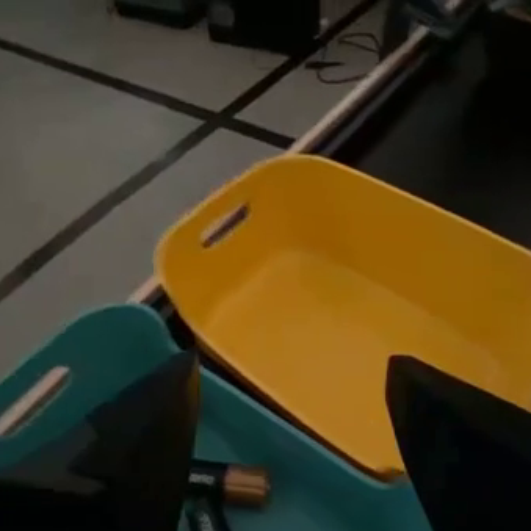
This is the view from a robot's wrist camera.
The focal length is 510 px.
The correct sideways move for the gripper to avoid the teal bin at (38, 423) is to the right.
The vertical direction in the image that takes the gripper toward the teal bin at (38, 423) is down.
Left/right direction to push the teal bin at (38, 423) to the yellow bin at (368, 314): right.
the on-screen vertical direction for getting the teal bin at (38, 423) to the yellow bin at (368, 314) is up
